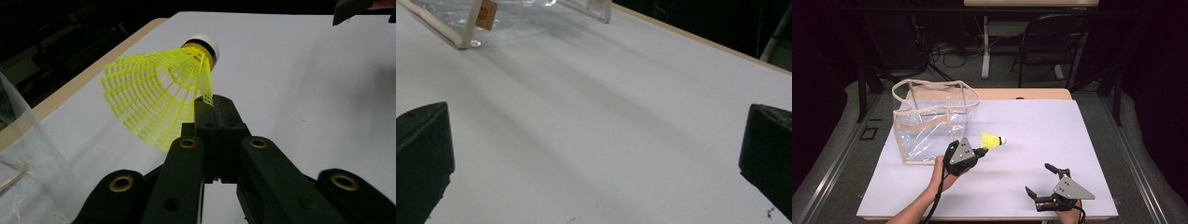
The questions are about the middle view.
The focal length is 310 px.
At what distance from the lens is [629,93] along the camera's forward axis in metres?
0.31

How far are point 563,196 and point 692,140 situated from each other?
13.1 cm

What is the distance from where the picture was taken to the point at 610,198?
0.647 feet

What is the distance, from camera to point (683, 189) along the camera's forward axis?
21.6cm

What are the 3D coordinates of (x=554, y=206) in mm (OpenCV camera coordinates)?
(-24, 56, 183)

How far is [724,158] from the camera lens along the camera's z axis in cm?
25.4

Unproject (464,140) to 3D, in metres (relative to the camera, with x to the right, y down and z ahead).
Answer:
(-0.092, 0.020, 0.212)

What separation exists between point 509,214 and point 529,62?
19.5cm

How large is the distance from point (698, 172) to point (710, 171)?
0.01m

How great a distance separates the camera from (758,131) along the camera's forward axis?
8.1 cm

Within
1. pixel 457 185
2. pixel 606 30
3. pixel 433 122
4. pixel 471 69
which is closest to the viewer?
pixel 433 122

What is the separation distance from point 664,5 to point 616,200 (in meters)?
1.86

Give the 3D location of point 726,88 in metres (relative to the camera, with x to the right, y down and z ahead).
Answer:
(0.153, -0.028, 0.367)

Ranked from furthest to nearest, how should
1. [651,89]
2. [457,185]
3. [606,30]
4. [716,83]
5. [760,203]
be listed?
[606,30]
[716,83]
[651,89]
[760,203]
[457,185]

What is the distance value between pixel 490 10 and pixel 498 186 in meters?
0.24

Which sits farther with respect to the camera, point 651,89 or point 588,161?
point 651,89

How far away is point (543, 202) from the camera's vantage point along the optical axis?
18.3cm

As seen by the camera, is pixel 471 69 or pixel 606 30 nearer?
pixel 471 69

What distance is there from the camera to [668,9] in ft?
6.12

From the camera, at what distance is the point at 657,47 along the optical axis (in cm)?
44.4

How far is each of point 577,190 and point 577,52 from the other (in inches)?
8.56

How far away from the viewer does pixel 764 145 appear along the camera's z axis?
0.264 ft

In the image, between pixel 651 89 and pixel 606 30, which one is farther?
pixel 606 30
